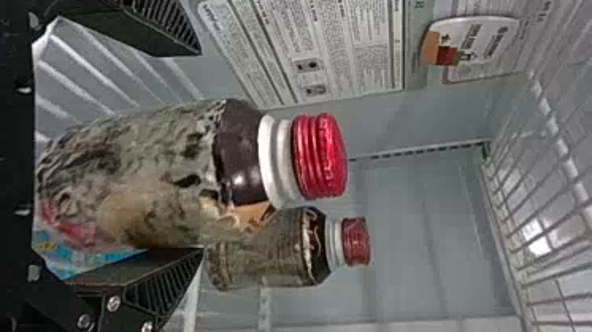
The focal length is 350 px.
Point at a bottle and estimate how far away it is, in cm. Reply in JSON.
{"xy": [173, 175], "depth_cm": 13.1}
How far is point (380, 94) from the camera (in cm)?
33.0
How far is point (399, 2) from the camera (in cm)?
23.7
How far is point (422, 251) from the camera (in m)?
0.408
